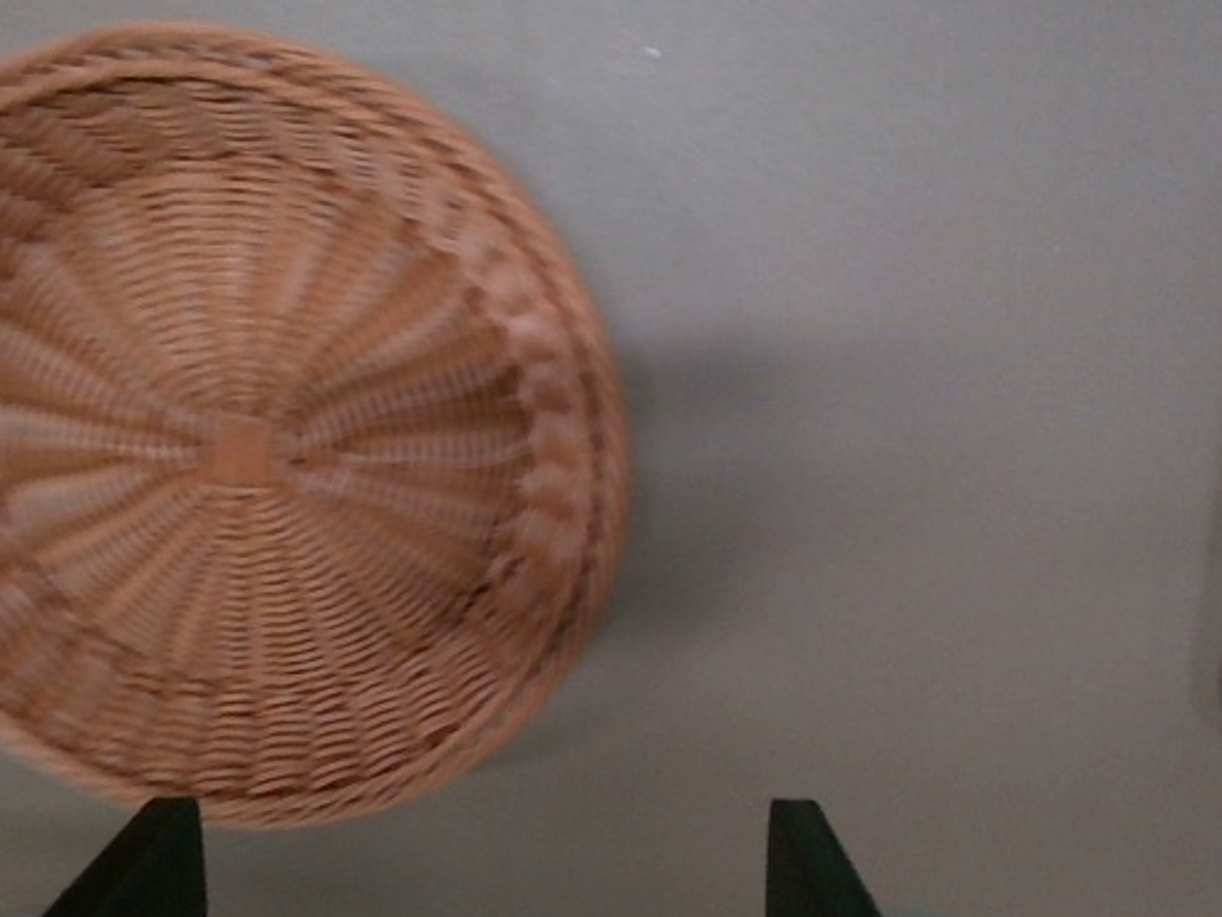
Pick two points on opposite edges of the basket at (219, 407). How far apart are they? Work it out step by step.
Physical size ~ 28.7 cm
Opposite edges: (133, 799), (298, 46)
Apparent size = sqrt((298 - 133)**2 + (799 - 46)**2) = 771 px
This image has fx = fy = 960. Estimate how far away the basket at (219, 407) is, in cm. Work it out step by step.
Distance from the camera = focal length * physical size / apparent size = 960 * 28.7 / 771 = 35.7 cm
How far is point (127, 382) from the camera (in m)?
0.37
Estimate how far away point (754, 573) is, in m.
0.41
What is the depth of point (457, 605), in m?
0.40
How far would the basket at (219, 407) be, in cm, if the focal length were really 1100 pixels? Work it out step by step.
Distance from the camera = focal length * physical size / apparent size = 1100 * 28.7 / 771 = 40.9 cm
